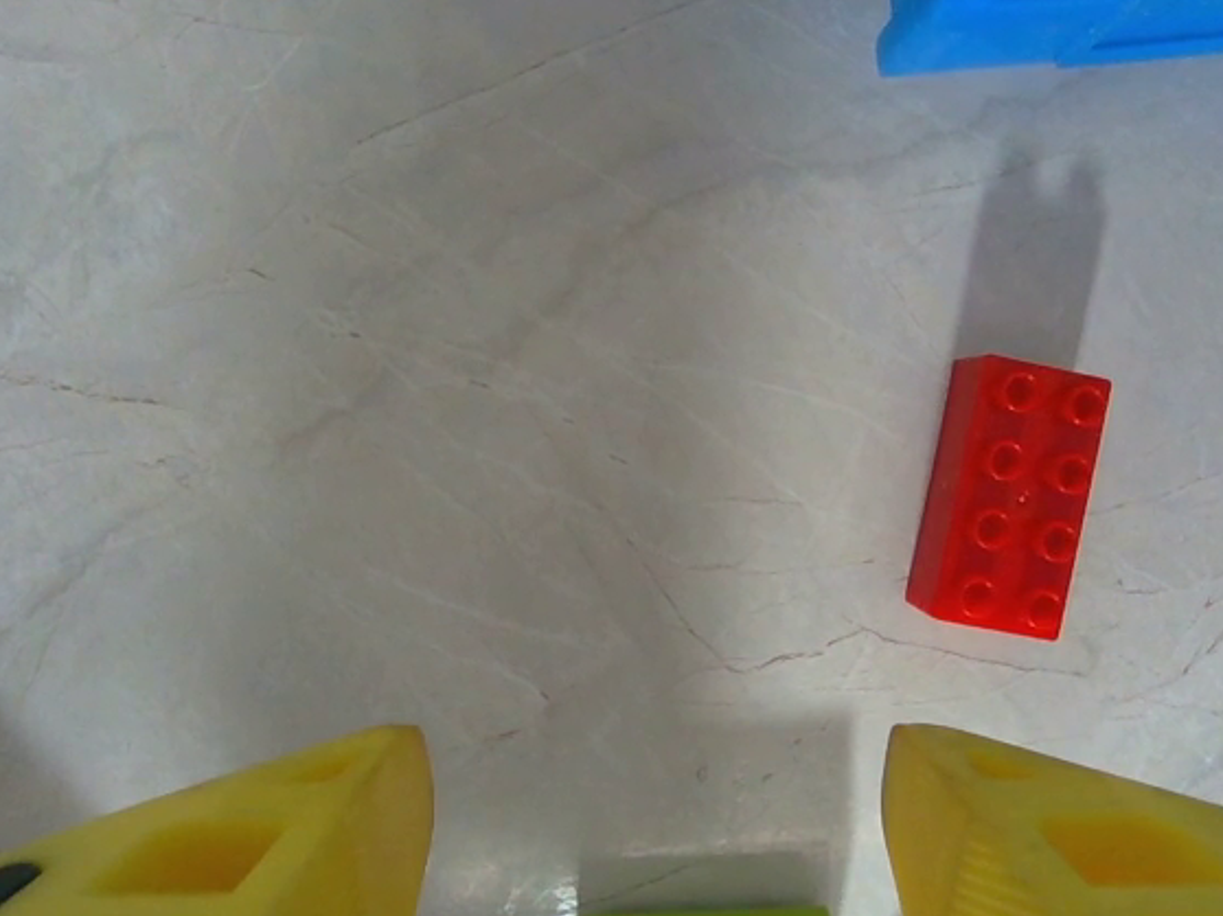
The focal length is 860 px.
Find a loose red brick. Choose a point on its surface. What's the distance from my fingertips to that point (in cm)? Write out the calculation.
Where the fingertips would meet: at (656, 773), depth: about 9.3 cm
Loose red brick: at (1011, 494), depth: about 19.8 cm
Ahead = object depth - fingertip depth = 19.8 - 9.3 = 10.5 cm
Right of the fingertips: about 8.3 cm
Down from the fingertips: about -2.4 cm
Straight-line distance = sqrt(ahead^2 + right^2 + down^2) = sqrt(10.5^2 + 8.3^2 + (-2.4)^2) = 13.6 cm
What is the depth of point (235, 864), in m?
0.071
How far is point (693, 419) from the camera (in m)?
0.215
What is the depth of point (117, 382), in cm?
20.8
